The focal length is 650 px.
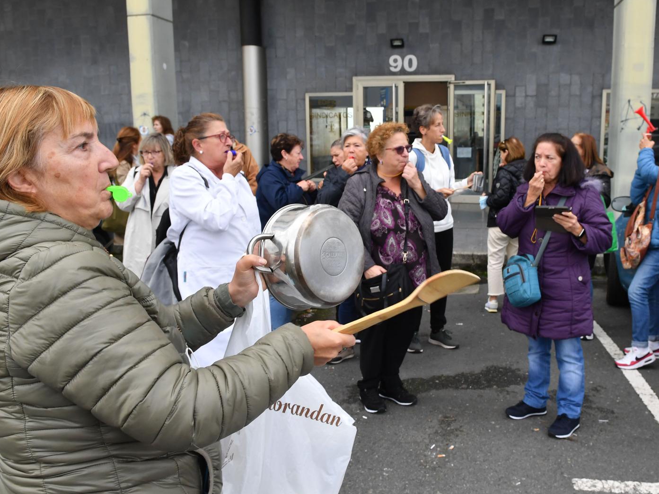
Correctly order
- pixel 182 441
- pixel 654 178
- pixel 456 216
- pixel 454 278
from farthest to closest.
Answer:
pixel 456 216 > pixel 654 178 > pixel 454 278 > pixel 182 441

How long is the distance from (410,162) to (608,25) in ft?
30.7

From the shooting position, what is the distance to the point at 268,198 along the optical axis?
5.12m

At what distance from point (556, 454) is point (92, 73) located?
1281 cm

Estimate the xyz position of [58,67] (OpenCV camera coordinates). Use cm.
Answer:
(-549, -366, 1389)

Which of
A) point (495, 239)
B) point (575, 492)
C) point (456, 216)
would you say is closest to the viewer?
point (575, 492)

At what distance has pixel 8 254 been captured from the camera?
1237 mm

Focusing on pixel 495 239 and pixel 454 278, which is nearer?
pixel 454 278

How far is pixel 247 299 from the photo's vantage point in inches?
68.3

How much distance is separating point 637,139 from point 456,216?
3316mm

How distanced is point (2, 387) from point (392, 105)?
1163 cm

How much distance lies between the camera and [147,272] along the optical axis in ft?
12.4

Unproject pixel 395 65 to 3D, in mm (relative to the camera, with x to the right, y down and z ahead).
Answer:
(1252, -3423, 12350)

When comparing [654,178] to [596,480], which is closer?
[596,480]

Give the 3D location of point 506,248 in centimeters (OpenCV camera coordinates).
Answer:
(169, 2, 611)

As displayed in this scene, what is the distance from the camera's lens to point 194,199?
351 cm

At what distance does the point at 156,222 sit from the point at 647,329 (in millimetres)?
3724

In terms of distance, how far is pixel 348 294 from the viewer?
5.86ft

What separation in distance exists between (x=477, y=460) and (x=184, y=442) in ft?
8.31

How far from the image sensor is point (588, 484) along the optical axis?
10.1 feet

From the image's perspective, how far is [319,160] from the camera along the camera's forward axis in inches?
514

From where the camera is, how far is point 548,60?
11.7m

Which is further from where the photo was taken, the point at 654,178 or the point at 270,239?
the point at 654,178
